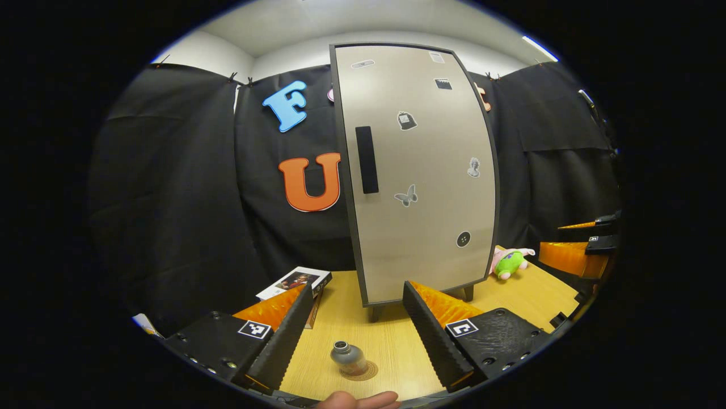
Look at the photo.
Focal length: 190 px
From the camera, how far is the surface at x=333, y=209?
~0.828 meters
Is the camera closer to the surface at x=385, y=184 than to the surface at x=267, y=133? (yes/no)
yes
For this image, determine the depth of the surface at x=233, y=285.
~0.669 meters
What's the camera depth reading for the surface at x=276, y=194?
~0.821 meters
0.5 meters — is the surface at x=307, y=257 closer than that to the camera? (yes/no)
no
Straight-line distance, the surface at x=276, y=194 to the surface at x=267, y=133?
~0.373 meters
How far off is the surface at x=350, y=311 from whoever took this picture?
~0.547 meters
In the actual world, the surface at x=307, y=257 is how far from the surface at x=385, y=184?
~0.688 meters
